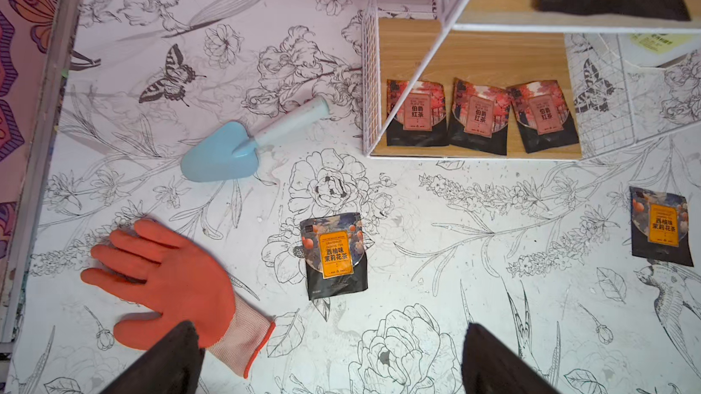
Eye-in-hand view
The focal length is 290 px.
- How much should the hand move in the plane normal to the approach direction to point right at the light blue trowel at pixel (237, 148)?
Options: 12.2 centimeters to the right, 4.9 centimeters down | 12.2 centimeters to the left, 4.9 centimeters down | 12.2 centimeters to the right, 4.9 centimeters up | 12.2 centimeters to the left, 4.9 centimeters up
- 12.2 centimeters to the left, 4.9 centimeters down
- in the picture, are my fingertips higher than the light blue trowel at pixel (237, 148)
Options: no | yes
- no
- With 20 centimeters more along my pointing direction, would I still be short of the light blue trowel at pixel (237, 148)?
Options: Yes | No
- Yes
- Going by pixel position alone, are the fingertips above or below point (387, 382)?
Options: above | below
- above
